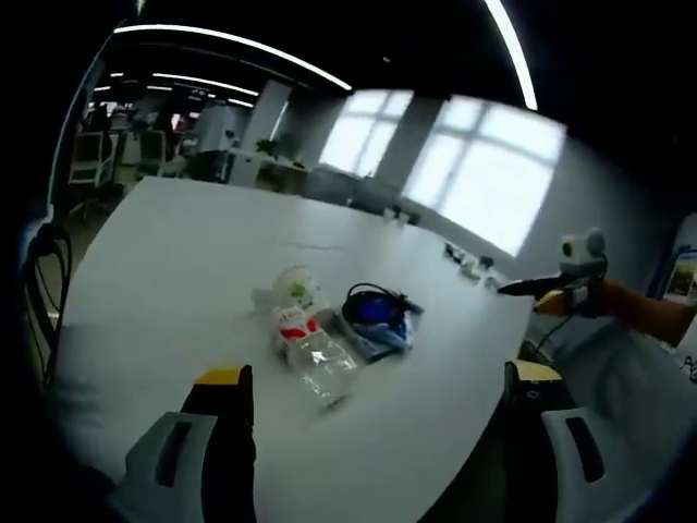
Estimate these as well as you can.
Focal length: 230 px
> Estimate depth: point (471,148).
In camera coordinates, point (471,148) has a depth of 8.1 ft.
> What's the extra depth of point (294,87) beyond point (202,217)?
Depth-wise, point (294,87) exceeds point (202,217) by 12.3 ft.
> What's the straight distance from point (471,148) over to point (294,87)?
The direct distance between point (471,148) and point (294,87) works out to 15.5 ft.
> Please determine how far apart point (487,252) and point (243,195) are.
A string stretched from point (487,252) to point (243,195) would measure 8.0 ft.
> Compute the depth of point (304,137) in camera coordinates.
Measured from the camera, point (304,137) is 15.0 ft away.
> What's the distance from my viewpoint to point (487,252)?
The photo places point (487,252) at a depth of 7.9 ft.
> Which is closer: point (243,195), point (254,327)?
When point (243,195) and point (254,327) are compared by distance to the camera, the closer is point (254,327).
